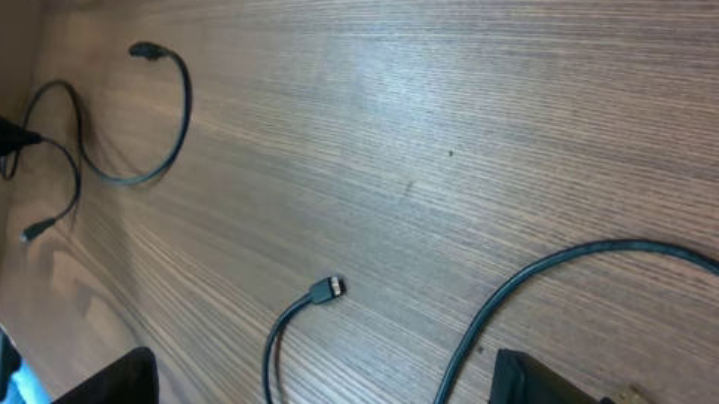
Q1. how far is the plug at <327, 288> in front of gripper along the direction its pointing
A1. The gripper's remaining advance to be level with the plug at <327, 288> is 8.4 inches.

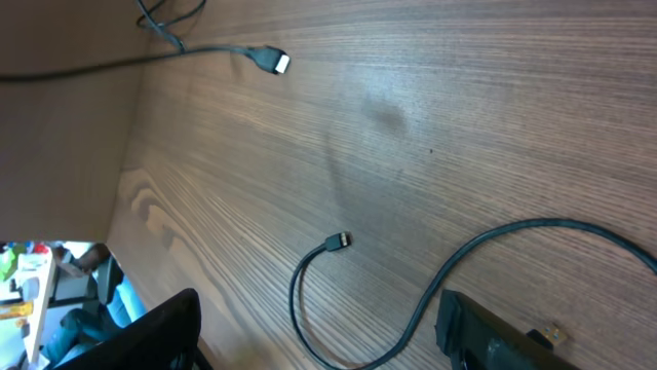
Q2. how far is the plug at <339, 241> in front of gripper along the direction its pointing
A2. The gripper's remaining advance to be level with the plug at <339, 241> is 8.5 inches.

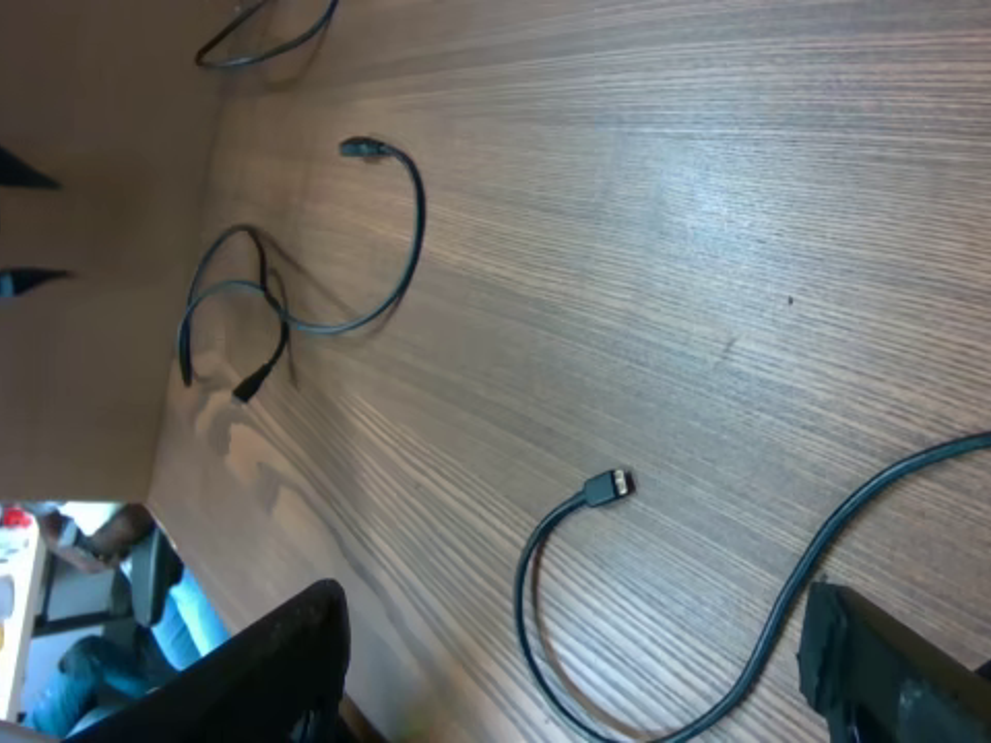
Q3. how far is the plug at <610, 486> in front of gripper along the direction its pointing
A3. The gripper's remaining advance to be level with the plug at <610, 486> is 8.4 inches.

